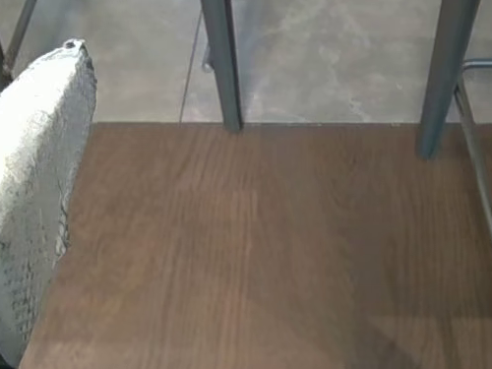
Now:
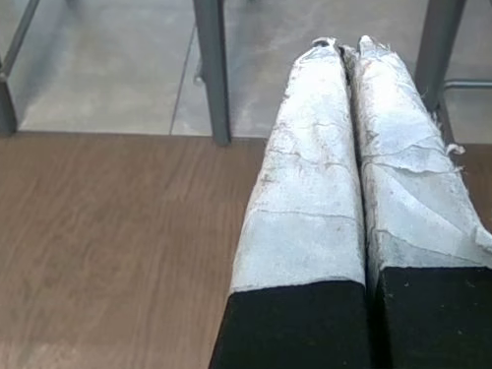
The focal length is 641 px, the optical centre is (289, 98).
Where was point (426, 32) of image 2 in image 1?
[444, 8]
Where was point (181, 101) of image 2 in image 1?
[191, 87]
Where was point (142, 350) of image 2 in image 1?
[157, 348]
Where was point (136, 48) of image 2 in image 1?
[143, 32]
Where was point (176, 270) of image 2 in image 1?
[190, 263]
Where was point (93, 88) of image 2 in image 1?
[101, 75]
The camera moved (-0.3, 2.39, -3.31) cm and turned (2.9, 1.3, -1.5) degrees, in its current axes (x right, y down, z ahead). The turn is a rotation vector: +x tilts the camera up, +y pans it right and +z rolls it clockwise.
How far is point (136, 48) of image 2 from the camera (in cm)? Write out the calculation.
In image 1: (143, 32)
Lens distortion: small
With the camera's turn undone = (143, 32) rotated by (-2.9, -1.3, 1.5) degrees = (130, 60)
Shift in y = 60 − 48 = 12 px
Pixels from centre = 60 − 98 = -38 px
Depth = (focal length × move down − pixels from centre × move ahead) / shift = (641 × 2.39 − (-38) × (-3.31)) / 12 = (1531.99 − 125.78) / 12 = 1406.21 / 12 = 117.2 cm
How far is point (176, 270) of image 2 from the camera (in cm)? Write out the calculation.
In image 1: (190, 263)
Lens distortion: small
With the camera's turn undone = (190, 263) rotated by (-2.9, -1.3, 1.5) degrees = (169, 296)
Shift in y = 296 − 270 = 26 px
Pixels from centre = 296 − 98 = 198 px
Depth = (focal length × move down − pixels from centre × move ahead) / shift = (641 × 2.39 − 198 × (-3.31)) / 26 = (1531.99 − (-655.38)) / 26 = 2187.37 / 26 = 84.1 cm
